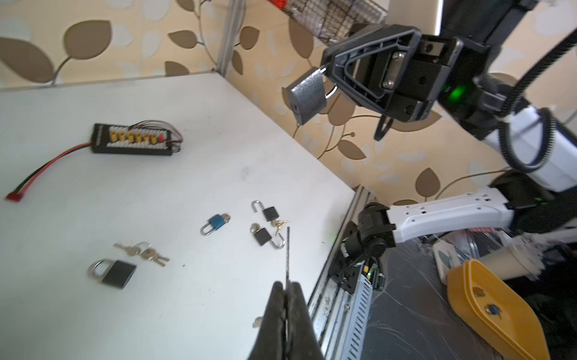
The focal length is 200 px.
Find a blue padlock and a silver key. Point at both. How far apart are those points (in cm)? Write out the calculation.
Blue padlock: at (217, 220), depth ≈ 41.6 cm
Silver key: at (151, 255), depth ≈ 33.3 cm
Offset across the image ≈ 9.0 cm
Depth offset = 41.6 - 33.3 = 8.3 cm
Straight-line distance = sqrt(offset across the image^2 + depth offset^2) = sqrt(9.0^2 + 8.3^2) = 12.2 cm
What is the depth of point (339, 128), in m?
0.740
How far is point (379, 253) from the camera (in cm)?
43.5
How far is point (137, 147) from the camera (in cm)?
42.5
